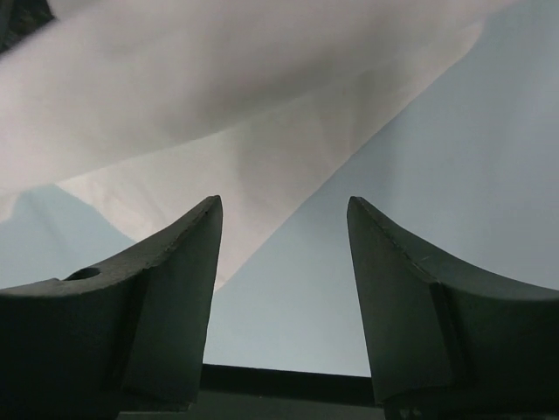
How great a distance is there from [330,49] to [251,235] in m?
0.102

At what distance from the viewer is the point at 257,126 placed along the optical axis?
16.7cm

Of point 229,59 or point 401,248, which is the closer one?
point 401,248

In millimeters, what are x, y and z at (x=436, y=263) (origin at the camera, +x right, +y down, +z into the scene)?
(37, 13, 81)

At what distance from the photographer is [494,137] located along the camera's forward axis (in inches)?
5.75

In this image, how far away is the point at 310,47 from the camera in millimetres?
148

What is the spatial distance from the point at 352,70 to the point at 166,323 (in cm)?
12.5

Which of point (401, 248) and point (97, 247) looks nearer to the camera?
point (401, 248)

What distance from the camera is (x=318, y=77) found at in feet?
0.500

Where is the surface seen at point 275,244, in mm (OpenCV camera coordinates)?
(-4, 19, 189)

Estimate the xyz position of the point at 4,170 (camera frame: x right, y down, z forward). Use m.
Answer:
(-0.178, -0.026, 0.215)

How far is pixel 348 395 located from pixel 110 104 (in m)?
0.226

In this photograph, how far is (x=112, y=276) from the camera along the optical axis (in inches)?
2.75

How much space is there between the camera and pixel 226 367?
23.6 cm

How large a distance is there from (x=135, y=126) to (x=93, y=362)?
6.04 inches

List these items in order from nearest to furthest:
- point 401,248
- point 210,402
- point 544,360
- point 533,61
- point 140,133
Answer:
point 544,360, point 401,248, point 533,61, point 140,133, point 210,402

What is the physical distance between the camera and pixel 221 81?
0.163m

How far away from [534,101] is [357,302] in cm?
12.6

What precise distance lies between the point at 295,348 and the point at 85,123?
183 millimetres

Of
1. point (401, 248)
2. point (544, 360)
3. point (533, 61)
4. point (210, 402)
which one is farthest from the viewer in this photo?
point (210, 402)

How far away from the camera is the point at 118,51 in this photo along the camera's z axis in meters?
0.171

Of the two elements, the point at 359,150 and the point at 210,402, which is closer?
the point at 359,150

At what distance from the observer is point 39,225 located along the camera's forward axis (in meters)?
0.224
